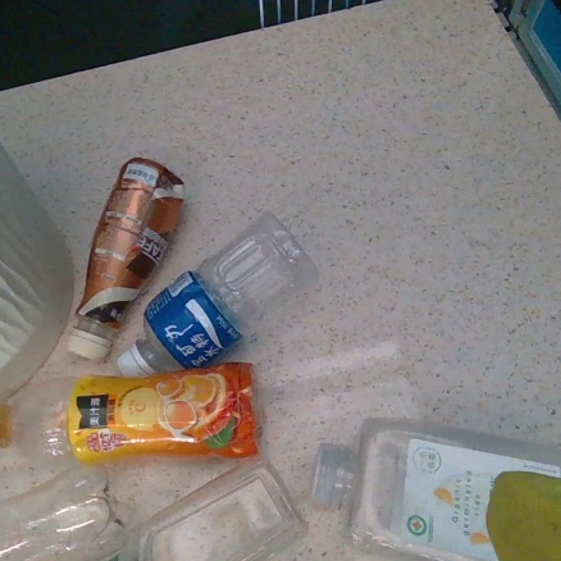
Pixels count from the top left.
Q1. Suppose the white label at (447, 492) gets carried past the blue label at (191, 320) to its far side. Would it go right or left across the image? Answer in JSON.
A1. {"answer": "left"}

Q2. Which way, left or right in the camera view, would the white label at (447, 492) need to slide to close the horizontal gap with the blue label at (191, 320)? Answer in JSON.
A2. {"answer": "left"}

Q3. Would it be wrong to say the crumpled brown-labelled bottle at (127, 251) is in the right half of the picture? Answer in JSON.
A3. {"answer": "yes"}

Q4. If you slide a card upward over the picture from the bottom, which of the crumpled brown-labelled bottle at (127, 251) or the orange label at (159, 411) disappears later? Answer in JSON.
A4. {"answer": "the crumpled brown-labelled bottle"}

